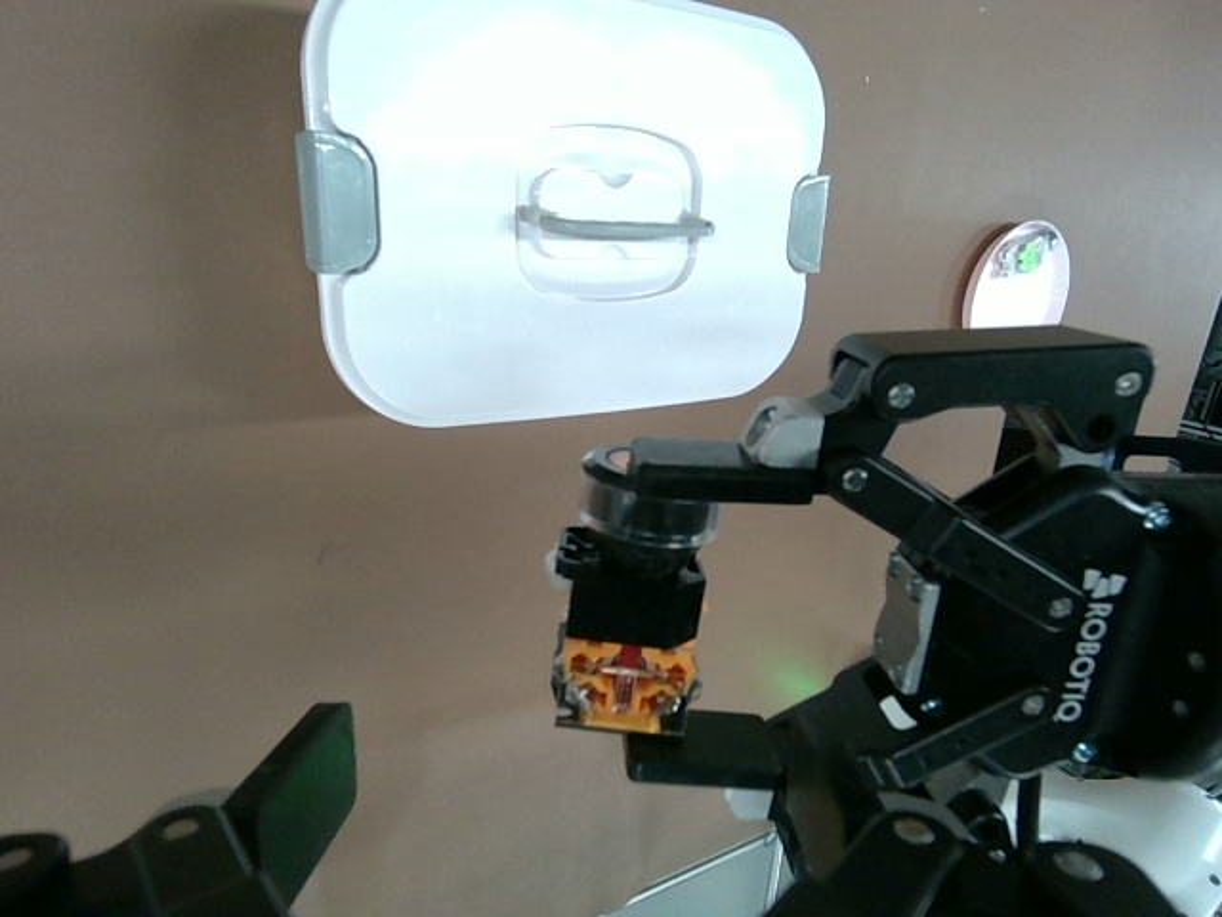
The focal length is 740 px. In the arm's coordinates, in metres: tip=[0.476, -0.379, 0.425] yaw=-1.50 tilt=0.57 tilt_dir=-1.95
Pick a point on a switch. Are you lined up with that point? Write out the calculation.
Switch: at (629, 640)
Spot straight below the gripper: (554, 726)
Gap right in the picture ≈ 0.017 m
Gap up in the picture ≈ 0.020 m
Picture right, in the arm's axes = (cos(yaw), sin(yaw)) = (cos(-1.50), sin(-1.50)) = (0.071, -0.997)
Picture up, in the arm's axes = (-sin(yaw), cos(yaw)) = (0.997, 0.071)
Move = gap right · picture right + gap up · picture up = 0.017 · (0.071, -0.997) + 0.020 · (0.997, 0.071) = (0.021, -0.016) m
Goal = tip + move = (0.476, -0.379) + (0.021, -0.016) = (0.497, -0.395) m
Distance to move = √(0.021² + (-0.016)²) = 0.026 m
Lined up (within 0.02 m)? 0.026 ≥ 0.02, so no
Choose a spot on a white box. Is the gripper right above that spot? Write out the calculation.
White box: at (575, 352)
Spot straight below the gripper: (554, 726)
Gap right in the picture ≈ 0.140 m
Gap up in the picture ≈ 0.035 m
Picture right, in the arm's axes = (cos(yaw), sin(yaw)) = (cos(-1.50), sin(-1.50)) = (0.071, -0.997)
Picture up, in the arm's axes = (-sin(yaw), cos(yaw)) = (0.997, 0.071)
Move = gap right · picture right + gap up · picture up = 0.140 · (0.071, -0.997) + 0.035 · (0.997, 0.071) = (0.045, -0.137) m
Goal = tip + move = (0.476, -0.379) + (0.045, -0.137) = (0.521, -0.516) m
Distance to move = √(0.045² + (-0.137)²) = 0.144 m
Lined up (within 0.02 m)? 0.144 ≥ 0.02, so no
